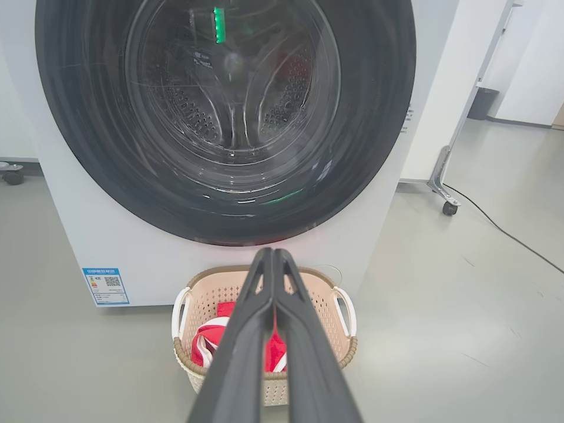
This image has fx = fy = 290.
**Give an estimate of the distance between pixel (x=150, y=69) and the door near (x=69, y=117). I need it in centimeters. Reply in plain English.**
The vector from pixel (x=150, y=69) to the door near (x=69, y=117) has a length of 12.3 centimeters.

**Pixel (x=252, y=244) or pixel (x=143, y=22): which one is nearer the camera? Reply in plain English.**
For pixel (x=252, y=244) versus pixel (x=143, y=22), closer to the camera is pixel (x=143, y=22).

**How far away from the viewer does the door near (x=69, y=117) sit (centimeters)? Reply in plain English.**
The door near (x=69, y=117) lies at roughly 35.8 centimeters from the camera.

